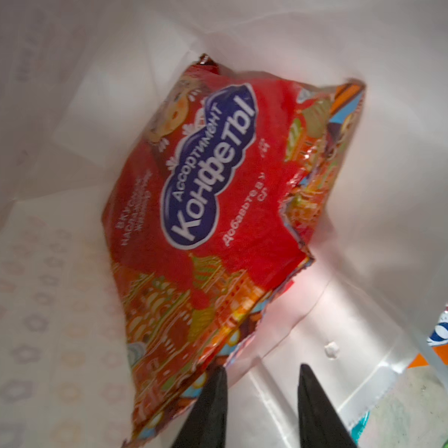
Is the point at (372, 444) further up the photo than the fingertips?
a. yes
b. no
b.
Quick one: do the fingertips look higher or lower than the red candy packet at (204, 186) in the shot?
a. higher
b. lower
b.
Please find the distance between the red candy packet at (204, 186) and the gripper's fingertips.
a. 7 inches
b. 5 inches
b.
